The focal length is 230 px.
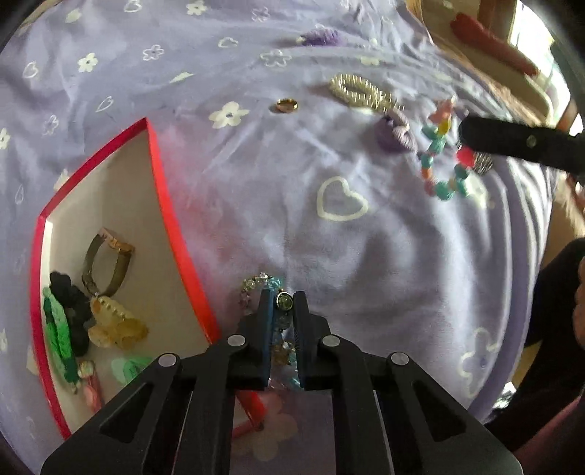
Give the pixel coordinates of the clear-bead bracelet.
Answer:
(283, 301)

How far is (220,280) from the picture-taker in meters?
0.13

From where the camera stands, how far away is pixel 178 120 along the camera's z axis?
0.698ft

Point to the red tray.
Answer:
(172, 227)

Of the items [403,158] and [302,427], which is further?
[403,158]

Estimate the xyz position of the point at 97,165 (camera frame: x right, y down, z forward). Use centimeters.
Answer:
(-21.6, -8.8, 18.8)

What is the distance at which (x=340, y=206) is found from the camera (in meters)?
0.15

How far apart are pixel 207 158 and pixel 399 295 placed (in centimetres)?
18.1

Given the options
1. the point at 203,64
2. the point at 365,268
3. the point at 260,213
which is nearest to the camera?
the point at 365,268

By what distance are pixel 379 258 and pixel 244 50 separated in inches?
15.13

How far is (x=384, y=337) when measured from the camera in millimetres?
101

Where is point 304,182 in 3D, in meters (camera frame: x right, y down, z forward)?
(0.016, -0.042, 0.161)

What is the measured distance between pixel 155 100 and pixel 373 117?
0.907ft

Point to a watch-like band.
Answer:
(106,261)

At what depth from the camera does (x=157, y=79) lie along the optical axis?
248mm

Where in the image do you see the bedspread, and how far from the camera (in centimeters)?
(340, 249), 13.3 centimeters

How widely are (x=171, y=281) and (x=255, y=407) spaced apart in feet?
0.31

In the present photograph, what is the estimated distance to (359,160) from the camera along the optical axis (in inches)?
6.64

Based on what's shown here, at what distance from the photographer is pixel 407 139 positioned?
164mm

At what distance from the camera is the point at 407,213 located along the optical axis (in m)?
0.14

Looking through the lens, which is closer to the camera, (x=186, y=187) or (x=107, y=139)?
(x=186, y=187)
